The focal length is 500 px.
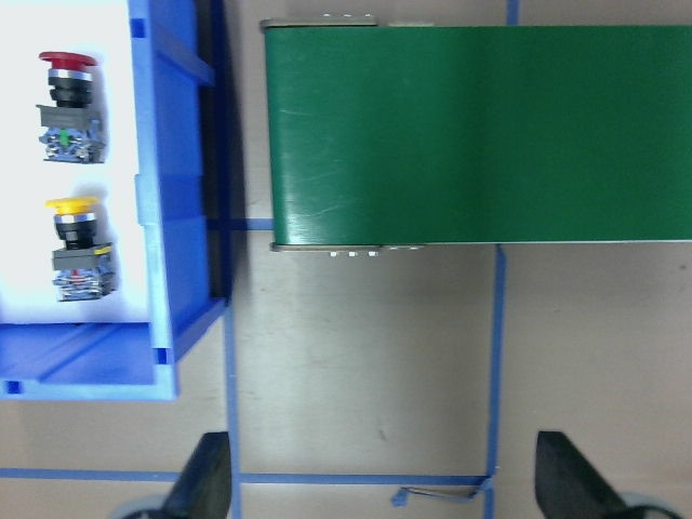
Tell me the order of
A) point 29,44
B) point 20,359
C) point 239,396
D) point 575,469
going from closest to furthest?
1. point 575,469
2. point 20,359
3. point 29,44
4. point 239,396

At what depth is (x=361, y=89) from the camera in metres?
0.349

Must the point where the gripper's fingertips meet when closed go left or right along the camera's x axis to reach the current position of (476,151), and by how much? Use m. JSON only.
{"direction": "right", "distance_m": 0.078}

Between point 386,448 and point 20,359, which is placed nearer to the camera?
point 20,359

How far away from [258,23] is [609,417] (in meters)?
0.465

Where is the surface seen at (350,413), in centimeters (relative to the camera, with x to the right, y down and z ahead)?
(0.2, 14.0, 46.3)

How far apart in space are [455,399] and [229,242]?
0.815 feet

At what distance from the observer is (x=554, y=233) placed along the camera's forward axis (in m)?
0.364

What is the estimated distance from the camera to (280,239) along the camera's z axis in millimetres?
365

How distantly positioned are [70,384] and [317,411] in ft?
0.717

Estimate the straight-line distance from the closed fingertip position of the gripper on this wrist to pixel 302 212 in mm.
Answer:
227

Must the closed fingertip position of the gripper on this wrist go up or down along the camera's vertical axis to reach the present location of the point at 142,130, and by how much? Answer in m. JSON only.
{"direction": "up", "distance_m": 0.132}

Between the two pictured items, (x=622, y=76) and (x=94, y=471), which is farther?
(x=94, y=471)

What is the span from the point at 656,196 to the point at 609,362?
0.555 ft

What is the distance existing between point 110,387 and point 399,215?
0.723 feet

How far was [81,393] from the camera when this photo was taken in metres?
0.308

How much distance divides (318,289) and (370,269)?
4.9 centimetres

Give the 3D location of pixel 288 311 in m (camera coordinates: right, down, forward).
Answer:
(-0.054, 0.045, 0.447)

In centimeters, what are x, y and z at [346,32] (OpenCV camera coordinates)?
(-0.2, -15.6, 34.2)

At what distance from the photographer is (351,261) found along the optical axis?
0.440m

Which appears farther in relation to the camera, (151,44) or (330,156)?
(330,156)

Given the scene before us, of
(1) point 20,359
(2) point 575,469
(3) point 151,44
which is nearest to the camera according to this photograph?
(2) point 575,469

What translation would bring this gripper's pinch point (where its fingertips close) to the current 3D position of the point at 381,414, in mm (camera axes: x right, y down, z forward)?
(17, 84, 302)

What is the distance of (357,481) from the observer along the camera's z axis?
1.547 ft

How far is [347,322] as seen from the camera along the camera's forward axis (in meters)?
0.449

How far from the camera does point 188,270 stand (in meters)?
0.377

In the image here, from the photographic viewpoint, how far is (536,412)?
1.518 ft
